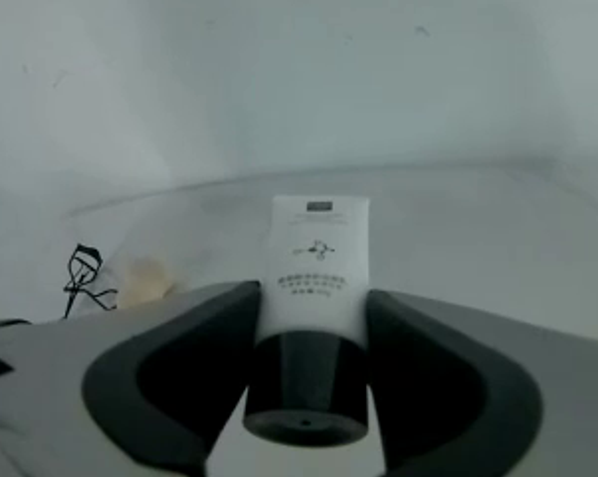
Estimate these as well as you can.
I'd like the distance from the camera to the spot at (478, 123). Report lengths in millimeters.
The depth is 225 millimeters.

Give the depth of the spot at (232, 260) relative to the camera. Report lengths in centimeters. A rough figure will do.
26 centimeters from the camera.

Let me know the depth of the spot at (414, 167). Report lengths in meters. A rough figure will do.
0.27 meters from the camera.

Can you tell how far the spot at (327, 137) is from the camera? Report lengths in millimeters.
Close to 268 millimeters.

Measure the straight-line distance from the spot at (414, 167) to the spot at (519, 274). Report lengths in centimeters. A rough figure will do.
The distance is about 14 centimeters.

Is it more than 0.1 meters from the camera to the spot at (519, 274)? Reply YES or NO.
YES.

